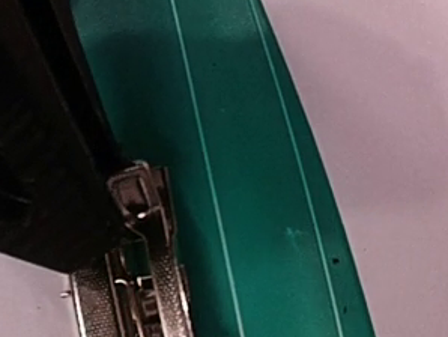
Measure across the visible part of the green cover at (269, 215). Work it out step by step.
True span ~ 3.5 cm
Edge pixels: (180, 246), (331, 195)
Span in pixels = sqrt((331 - 180)**2 + (246 - 195)**2) = 159 px
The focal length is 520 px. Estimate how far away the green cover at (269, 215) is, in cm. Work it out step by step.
Distance from the camera = focal length * true span / span in pixels = 520 * 3.5 / 159 = 11.4 cm
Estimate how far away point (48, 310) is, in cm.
10.1
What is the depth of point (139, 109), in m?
0.117
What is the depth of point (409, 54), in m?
0.120
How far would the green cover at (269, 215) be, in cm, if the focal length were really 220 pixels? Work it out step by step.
Distance from the camera = focal length * true span / span in pixels = 220 * 3.5 / 159 = 4.8 cm
